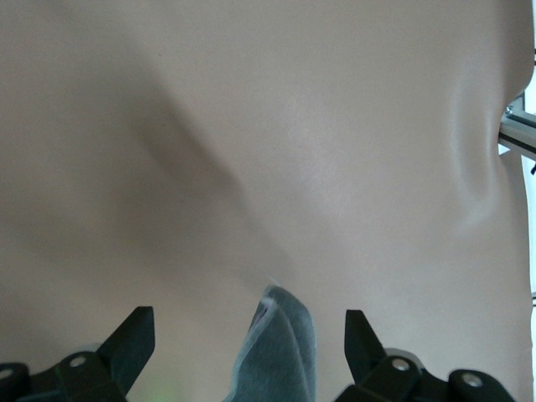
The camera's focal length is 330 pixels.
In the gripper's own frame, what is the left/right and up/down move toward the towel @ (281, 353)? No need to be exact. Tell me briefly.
Move the gripper 0.02 metres right and 0.05 metres down.
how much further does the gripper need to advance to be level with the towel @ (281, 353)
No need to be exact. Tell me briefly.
0.06 metres or so.
